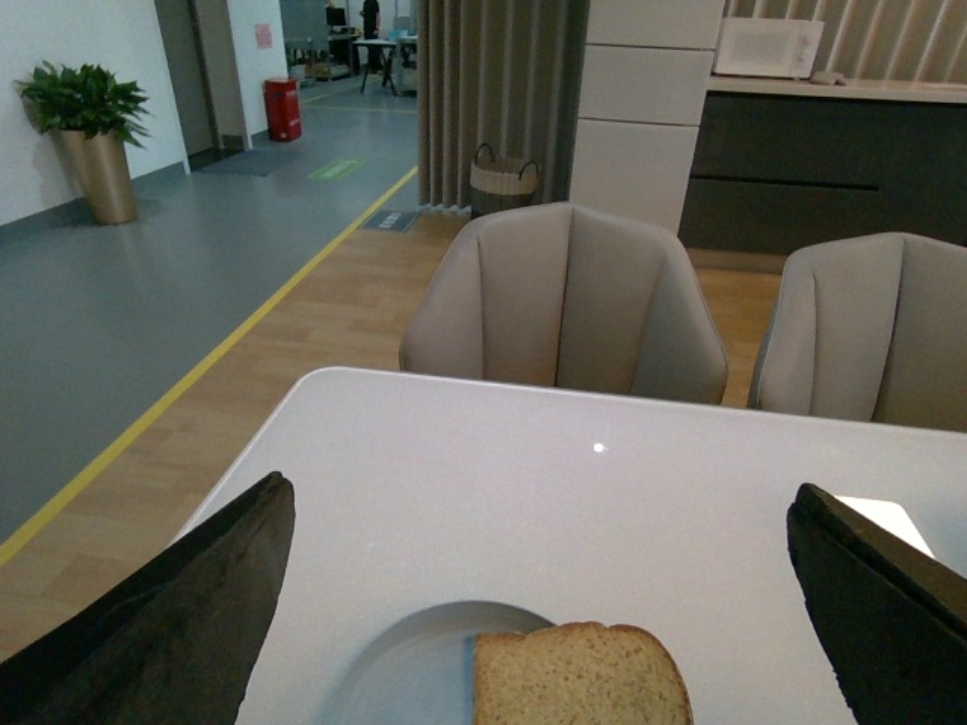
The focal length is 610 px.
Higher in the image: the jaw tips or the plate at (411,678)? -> The jaw tips.
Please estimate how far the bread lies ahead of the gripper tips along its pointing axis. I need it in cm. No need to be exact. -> 16 cm.
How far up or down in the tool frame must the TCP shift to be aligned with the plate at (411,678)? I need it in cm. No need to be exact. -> 34 cm down.
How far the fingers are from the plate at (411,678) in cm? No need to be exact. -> 39 cm.
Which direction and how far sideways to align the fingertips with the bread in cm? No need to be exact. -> 6 cm right.
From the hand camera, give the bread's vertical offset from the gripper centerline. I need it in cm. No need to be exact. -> 30 cm down.
